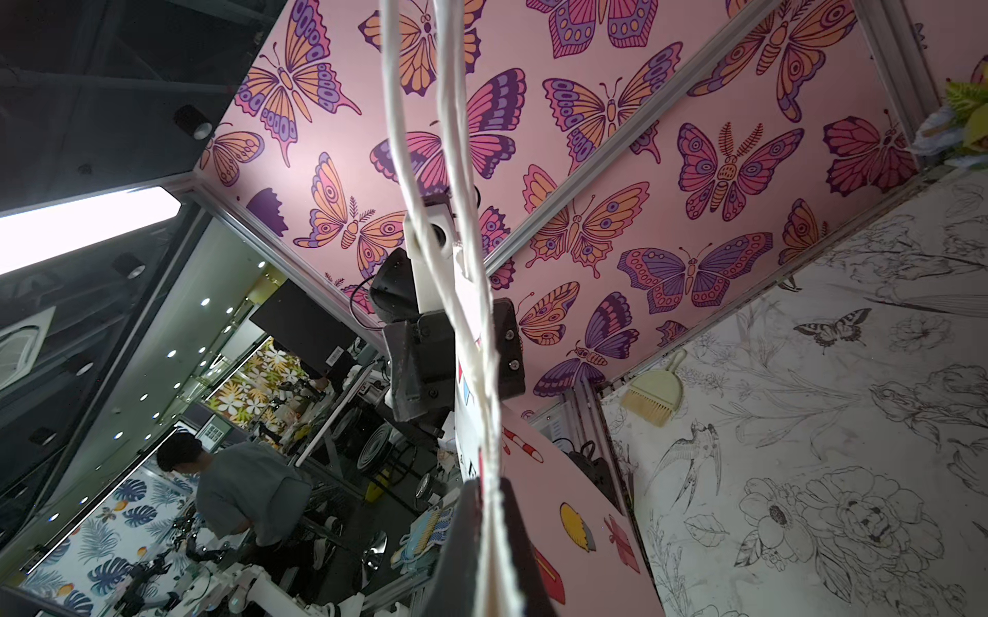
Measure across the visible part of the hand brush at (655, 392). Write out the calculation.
True span ~ 15.1 cm
Edge pixels: (642, 417), (678, 350)
Span in the image = sqrt((678 - 642)**2 + (417 - 350)**2) = 76 px
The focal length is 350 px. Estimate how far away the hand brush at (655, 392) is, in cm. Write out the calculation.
Distance = focal length * true span / span in the image = 350 * 15.1 / 76 = 69.5 cm
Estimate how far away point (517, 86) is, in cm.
60.9
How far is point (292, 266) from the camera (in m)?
0.77
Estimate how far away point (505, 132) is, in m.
0.64
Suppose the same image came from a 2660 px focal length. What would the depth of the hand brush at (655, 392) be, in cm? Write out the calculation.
Distance = focal length * true span / span in the image = 2660 * 15.1 / 76 = 528.5 cm
